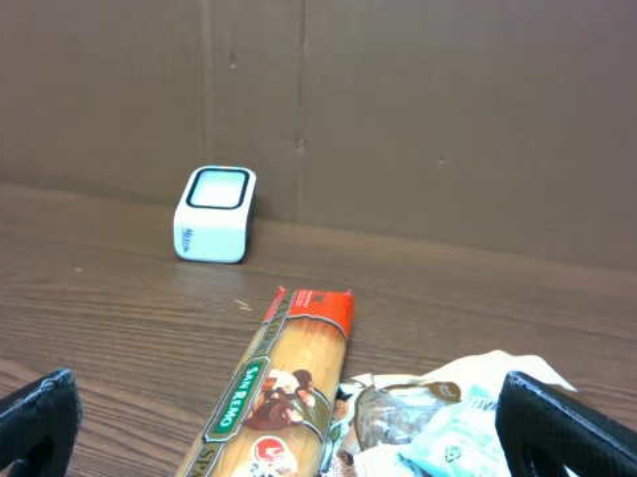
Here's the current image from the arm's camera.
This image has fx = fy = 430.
Question: How far away does the spot at pixel (17, 138) sit from the point where this was shot (cm)? Answer in JSON.
Answer: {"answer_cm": 72.6}

Question: Tell me the depth offset from the spot at pixel (543, 365) to the spot at pixel (90, 277). Answer in cm. Answer in JSON.
Answer: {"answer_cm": 10.3}

Question: What's the distance from my viewpoint to the spot at pixel (607, 263) (cm)? Answer in JSON.
Answer: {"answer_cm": 59.8}

Question: Calculate the distance from the spot at pixel (571, 134) to the spot at pixel (252, 84). Answer in cm. Answer in JSON.
Answer: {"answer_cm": 41.5}

Question: Depth estimate for the spot at pixel (571, 134), please. Answer in cm. Answer in JSON.
Answer: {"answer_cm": 54.6}

Question: What's the z-distance of the spot at pixel (252, 84) from the camera (cm)? Answer in JSON.
Answer: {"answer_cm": 60.2}

